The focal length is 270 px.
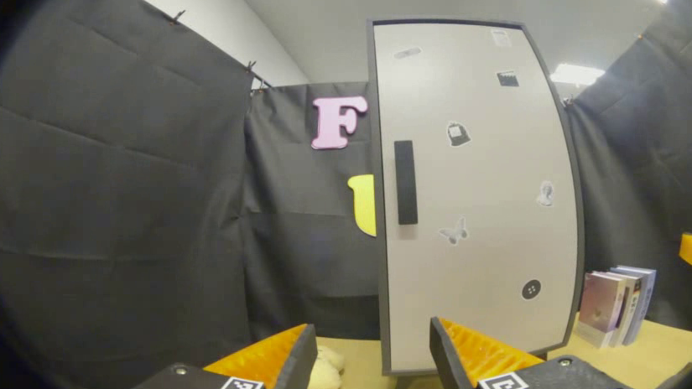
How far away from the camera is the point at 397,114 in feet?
1.493

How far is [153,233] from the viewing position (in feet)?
2.355

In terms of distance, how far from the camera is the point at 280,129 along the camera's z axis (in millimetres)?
1330

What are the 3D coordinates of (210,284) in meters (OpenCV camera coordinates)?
(-0.528, 0.401, 0.897)

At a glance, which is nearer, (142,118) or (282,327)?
(142,118)

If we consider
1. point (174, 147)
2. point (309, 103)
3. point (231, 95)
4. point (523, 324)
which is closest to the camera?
point (523, 324)

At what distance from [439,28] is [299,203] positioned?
3.107 ft

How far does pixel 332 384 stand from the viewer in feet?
1.521

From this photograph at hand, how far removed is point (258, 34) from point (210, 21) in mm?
783

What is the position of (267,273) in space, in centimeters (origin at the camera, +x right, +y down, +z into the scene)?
(-34.6, 39.3, 108.9)

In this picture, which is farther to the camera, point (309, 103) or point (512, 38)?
point (309, 103)

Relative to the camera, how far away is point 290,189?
119.8 cm

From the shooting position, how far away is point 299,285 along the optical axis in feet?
3.490

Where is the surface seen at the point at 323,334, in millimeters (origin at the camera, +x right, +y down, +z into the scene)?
(-106, 683, 1009)

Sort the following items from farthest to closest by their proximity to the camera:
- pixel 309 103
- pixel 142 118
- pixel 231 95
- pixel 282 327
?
pixel 309 103, pixel 231 95, pixel 282 327, pixel 142 118

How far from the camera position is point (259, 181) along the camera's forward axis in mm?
1192

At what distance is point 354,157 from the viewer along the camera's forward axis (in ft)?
4.274

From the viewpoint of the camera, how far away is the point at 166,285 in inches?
28.05

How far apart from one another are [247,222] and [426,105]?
3.189 ft

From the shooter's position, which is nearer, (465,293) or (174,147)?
(465,293)

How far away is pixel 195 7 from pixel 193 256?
1795 millimetres

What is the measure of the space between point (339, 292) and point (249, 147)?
865 mm

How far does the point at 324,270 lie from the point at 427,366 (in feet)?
2.348
